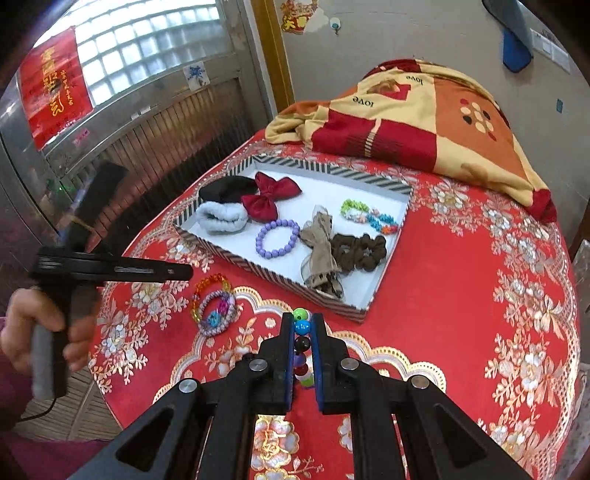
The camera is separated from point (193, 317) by 26.8 centimeters.
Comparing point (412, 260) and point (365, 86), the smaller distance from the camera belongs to point (412, 260).
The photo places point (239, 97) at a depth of 61.1 centimeters.
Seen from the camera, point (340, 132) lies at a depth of 44.0 centimeters.
